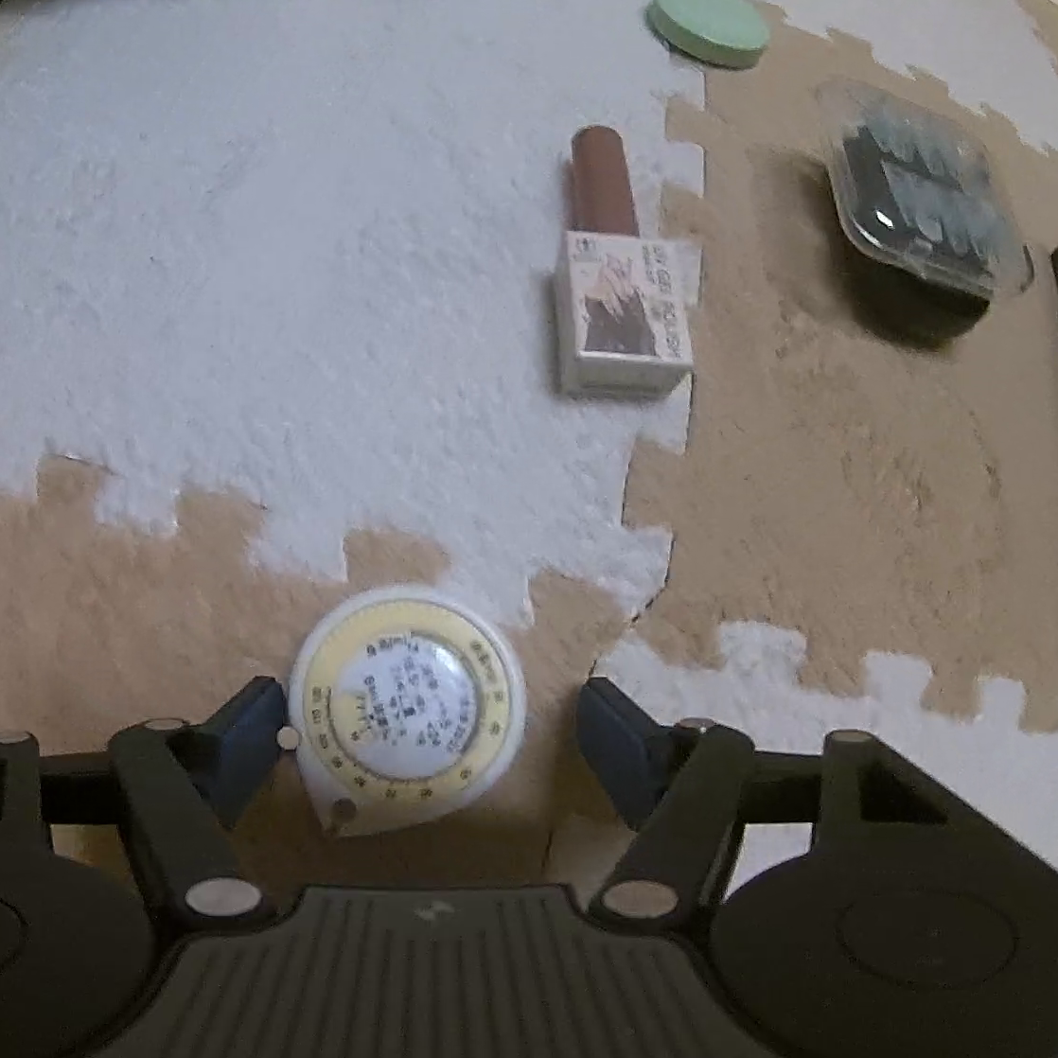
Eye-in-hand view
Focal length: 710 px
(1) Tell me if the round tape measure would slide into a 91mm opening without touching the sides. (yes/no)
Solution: yes
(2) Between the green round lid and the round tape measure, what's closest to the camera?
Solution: the round tape measure
